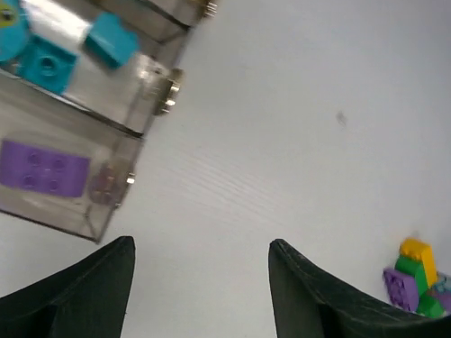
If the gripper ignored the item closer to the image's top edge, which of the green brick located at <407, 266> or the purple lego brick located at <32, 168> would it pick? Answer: the green brick
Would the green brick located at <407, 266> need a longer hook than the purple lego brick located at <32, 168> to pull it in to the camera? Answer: yes
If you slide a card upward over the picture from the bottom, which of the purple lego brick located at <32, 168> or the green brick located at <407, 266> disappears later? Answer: the purple lego brick
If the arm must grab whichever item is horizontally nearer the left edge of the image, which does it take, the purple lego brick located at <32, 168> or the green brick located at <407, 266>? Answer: the purple lego brick
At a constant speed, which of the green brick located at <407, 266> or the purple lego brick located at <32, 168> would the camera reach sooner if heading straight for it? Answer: the purple lego brick
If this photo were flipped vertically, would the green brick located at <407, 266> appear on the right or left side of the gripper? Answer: right
